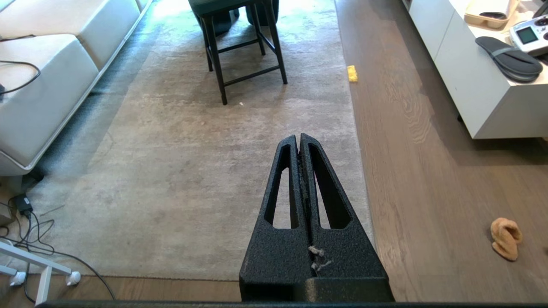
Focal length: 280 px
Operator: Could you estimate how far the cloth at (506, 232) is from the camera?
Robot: 1.008 m from the camera.
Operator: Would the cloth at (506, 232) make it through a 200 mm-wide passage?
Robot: Yep
